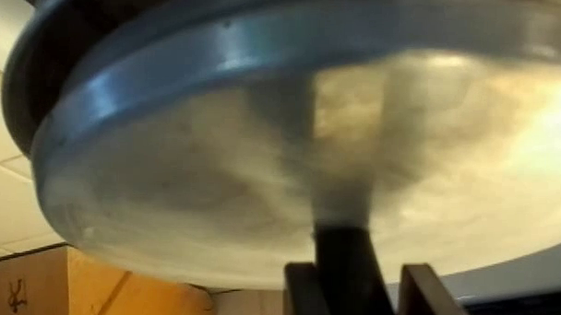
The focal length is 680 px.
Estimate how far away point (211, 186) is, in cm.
14.3
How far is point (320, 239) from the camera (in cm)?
16.4
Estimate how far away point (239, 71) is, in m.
0.11
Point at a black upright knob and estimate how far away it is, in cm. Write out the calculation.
Location: (355, 293)
Endpoints: (322, 291), (382, 276)
Span in pixels = √((382 - 322)² + (291 - 276)²) = 62 px
True span ≈ 1.5 cm
Depth = focal length × true span / span in pixels = 680 × 1.5 / 62 = 16.5 cm
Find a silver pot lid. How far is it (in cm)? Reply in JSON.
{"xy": [355, 137], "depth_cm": 12.6}
